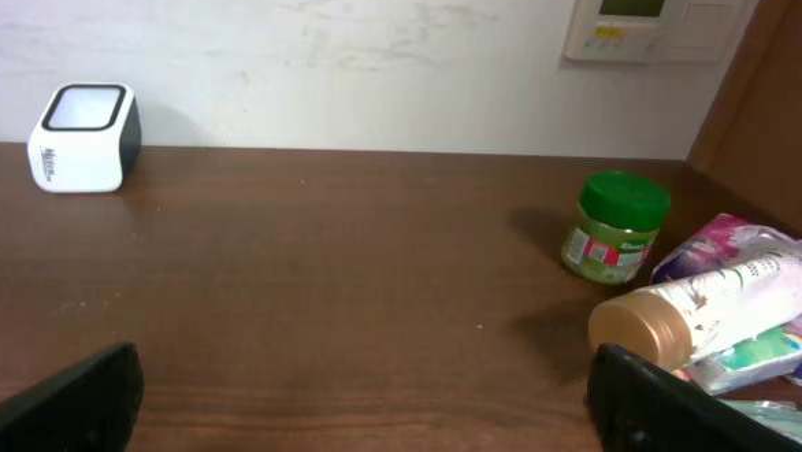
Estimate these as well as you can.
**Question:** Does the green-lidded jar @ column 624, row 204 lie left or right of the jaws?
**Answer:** right

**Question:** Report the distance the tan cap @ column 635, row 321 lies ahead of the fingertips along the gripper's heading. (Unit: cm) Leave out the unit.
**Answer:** 12.4

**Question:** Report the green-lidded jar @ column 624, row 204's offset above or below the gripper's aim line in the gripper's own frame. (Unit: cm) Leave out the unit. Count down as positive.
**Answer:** 7.5

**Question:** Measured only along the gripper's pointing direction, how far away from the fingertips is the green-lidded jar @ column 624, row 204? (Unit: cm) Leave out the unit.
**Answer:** 24.8

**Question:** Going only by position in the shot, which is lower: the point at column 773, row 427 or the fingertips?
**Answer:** the point at column 773, row 427

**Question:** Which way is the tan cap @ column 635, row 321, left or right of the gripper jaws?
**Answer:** right

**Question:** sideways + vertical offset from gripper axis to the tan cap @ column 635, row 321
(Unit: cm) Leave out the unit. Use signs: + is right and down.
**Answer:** [15.2, 8.9]

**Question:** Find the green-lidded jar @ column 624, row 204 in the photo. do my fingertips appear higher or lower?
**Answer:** lower

